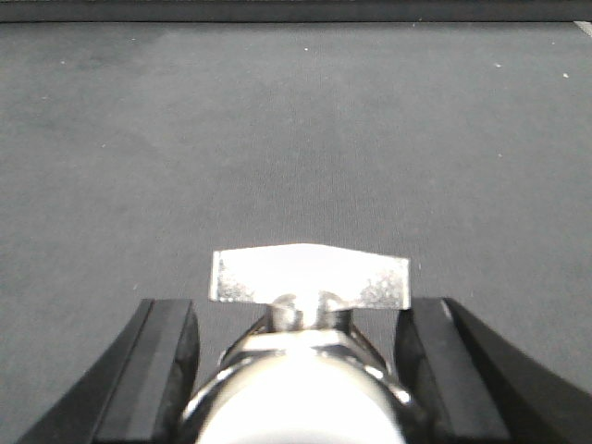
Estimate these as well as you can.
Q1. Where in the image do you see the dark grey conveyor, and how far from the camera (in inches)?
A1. [296, 129], 23.8 inches

